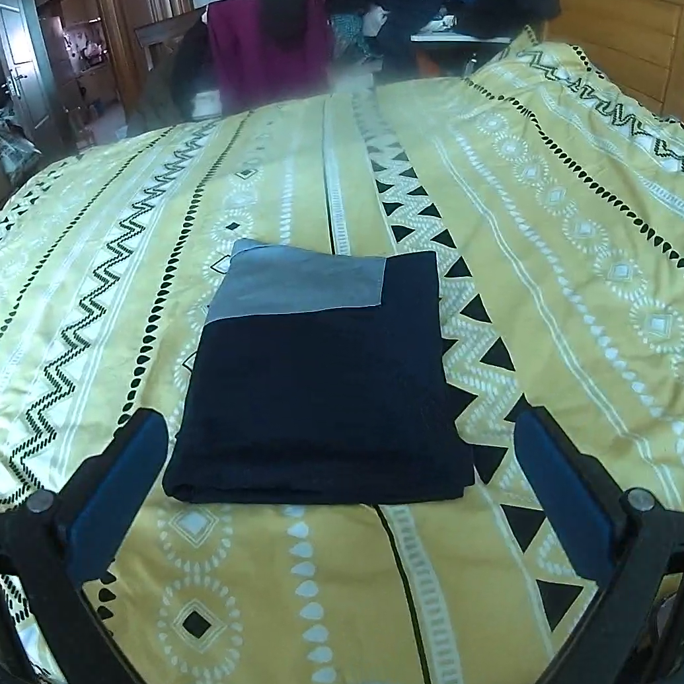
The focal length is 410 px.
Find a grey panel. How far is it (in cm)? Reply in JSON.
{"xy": [301, 285], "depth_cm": 47.3}
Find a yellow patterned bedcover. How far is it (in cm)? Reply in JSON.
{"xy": [608, 292], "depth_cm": 43.1}
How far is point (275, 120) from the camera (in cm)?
112.6
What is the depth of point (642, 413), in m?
0.30
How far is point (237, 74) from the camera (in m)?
1.40
